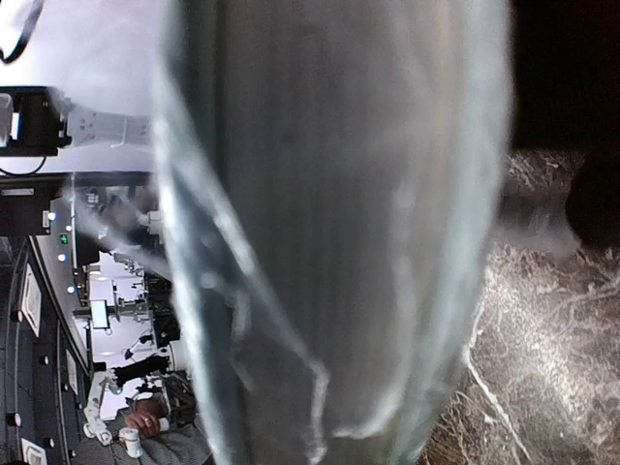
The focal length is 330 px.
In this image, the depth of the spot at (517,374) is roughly 7.0 in.
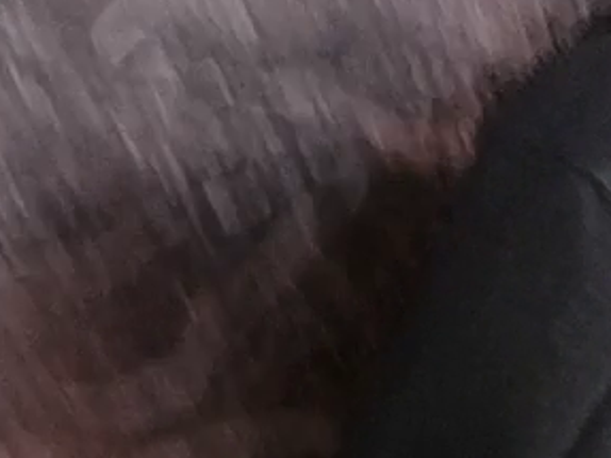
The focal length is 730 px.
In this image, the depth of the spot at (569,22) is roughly 4.9 in.
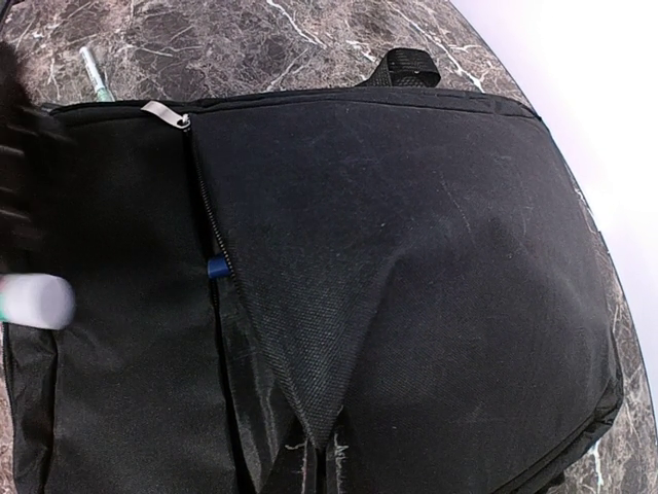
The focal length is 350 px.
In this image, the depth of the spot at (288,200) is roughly 5.8 in.
